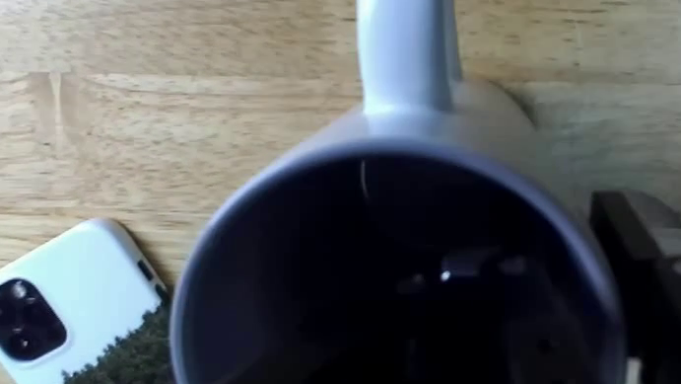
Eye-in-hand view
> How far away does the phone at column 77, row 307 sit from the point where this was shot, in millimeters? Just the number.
291
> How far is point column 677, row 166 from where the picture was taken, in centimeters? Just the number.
23.5
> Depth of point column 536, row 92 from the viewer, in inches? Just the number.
9.3
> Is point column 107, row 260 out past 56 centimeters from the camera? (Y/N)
N.
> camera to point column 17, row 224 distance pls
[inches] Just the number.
11.6
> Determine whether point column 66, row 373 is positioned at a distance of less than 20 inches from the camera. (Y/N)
Y.
